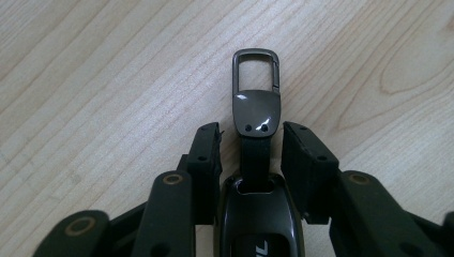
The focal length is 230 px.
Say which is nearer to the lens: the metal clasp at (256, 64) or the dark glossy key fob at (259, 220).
The closer one is the dark glossy key fob.
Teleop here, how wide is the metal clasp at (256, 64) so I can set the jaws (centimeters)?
About 1.7 cm.
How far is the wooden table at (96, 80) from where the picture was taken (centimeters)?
About 11.5 cm from the camera.
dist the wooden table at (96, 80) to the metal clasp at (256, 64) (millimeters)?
It comes to 80 mm.
